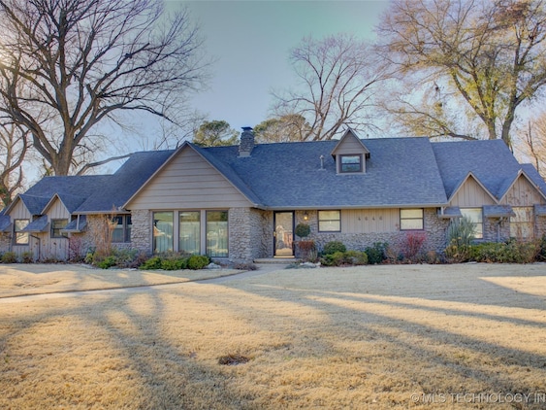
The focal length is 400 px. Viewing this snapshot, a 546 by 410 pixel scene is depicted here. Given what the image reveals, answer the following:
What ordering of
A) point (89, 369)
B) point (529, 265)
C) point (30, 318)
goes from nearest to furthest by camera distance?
point (89, 369)
point (30, 318)
point (529, 265)

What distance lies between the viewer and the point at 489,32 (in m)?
26.1

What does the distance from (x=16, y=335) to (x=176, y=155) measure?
12.7 meters

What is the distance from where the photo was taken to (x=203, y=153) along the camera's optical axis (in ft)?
57.7

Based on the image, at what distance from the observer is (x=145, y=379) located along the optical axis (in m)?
3.95

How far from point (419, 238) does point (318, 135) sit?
1811 cm

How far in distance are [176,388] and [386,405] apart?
190cm

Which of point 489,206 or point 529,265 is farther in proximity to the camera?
point 489,206

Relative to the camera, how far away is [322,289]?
9438 millimetres

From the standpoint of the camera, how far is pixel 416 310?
668 centimetres

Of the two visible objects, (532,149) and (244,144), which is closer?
(244,144)

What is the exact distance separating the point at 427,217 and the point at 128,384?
53.4ft

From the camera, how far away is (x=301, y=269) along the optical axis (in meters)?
14.4

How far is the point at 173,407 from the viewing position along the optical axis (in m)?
3.44

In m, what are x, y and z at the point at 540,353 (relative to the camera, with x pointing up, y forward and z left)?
(-1.62, 4.40, -2.94)

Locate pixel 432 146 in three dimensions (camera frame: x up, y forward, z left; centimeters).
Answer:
(317, 2171, -860)

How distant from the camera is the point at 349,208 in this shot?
1796 centimetres

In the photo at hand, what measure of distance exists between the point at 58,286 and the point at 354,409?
377 inches

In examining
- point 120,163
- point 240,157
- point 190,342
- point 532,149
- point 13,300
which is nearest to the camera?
point 190,342

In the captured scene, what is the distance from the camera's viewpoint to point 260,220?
18473mm

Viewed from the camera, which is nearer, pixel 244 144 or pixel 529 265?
pixel 529 265

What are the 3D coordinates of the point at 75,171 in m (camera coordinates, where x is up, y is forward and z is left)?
(3.13, 37.80, 18.50)

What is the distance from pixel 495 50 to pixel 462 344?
90.5 feet
